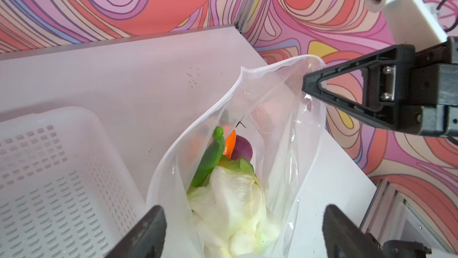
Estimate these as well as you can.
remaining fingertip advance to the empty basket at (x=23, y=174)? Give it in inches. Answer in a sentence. The approach depth from the fingertips to the empty basket at (x=23, y=174) is about 6.8 inches.
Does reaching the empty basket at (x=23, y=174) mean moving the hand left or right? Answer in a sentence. From the hand's current position, the empty basket at (x=23, y=174) is to the left.
